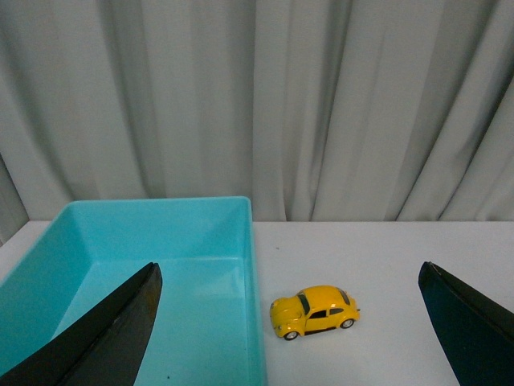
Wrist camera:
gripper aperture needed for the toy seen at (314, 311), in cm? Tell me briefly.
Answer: The estimated width of the toy seen at (314, 311) is 5.0 centimeters.
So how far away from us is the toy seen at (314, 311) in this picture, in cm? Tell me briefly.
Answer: From where the picture was taken, the toy seen at (314, 311) is about 36.0 centimeters away.
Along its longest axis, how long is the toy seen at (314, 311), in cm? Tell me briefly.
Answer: The span of the toy seen at (314, 311) along its longest direction is 10.3 centimeters.
